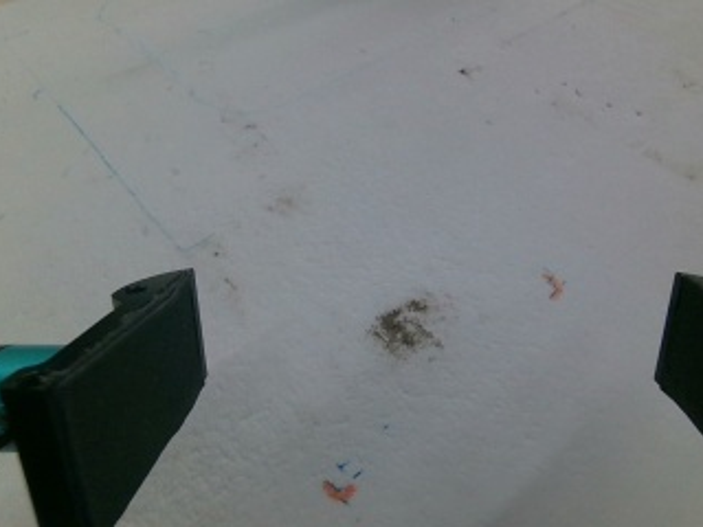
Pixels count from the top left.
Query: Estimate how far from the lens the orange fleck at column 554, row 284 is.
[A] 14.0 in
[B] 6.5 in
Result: [B]
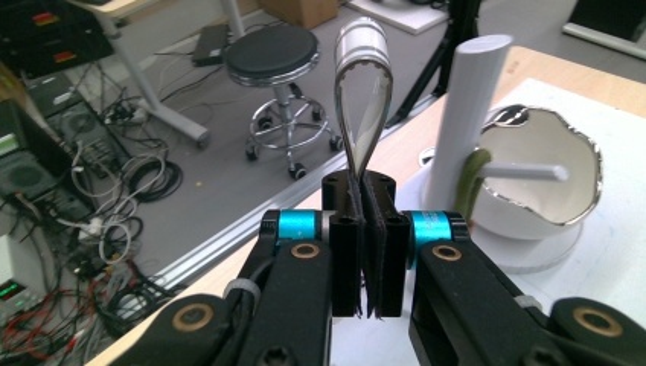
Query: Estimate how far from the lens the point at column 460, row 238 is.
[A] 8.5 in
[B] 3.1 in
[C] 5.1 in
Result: [B]
